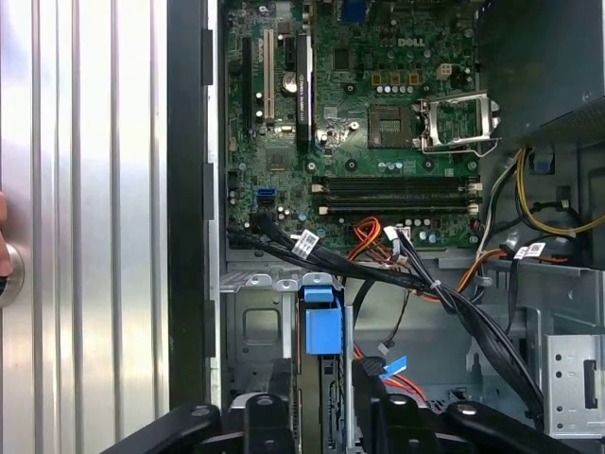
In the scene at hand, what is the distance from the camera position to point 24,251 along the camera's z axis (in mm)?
374

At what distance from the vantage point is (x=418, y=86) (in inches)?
14.43

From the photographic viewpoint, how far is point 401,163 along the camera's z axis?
0.359 m

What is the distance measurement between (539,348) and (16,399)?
1.576ft

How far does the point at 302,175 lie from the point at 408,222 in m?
0.111

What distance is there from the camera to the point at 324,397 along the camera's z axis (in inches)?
8.82

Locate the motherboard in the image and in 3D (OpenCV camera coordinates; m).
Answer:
(378, 124), at (0.076, -0.104, 0.365)

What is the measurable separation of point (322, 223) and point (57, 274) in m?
0.274

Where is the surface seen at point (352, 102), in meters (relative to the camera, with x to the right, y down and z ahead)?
(0.051, -0.125, 0.366)

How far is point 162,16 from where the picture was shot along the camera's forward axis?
38.4 centimetres

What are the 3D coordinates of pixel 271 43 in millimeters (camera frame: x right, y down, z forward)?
(-27, -177, 354)

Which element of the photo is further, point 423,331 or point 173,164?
point 423,331

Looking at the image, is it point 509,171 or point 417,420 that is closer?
point 417,420

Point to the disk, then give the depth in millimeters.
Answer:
[321, 331], 221 millimeters

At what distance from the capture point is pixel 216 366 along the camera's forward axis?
20.9 cm

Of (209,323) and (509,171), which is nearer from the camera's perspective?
(209,323)

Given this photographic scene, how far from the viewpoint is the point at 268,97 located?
351 millimetres

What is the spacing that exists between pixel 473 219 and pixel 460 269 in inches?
1.99

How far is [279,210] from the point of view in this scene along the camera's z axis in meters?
0.353
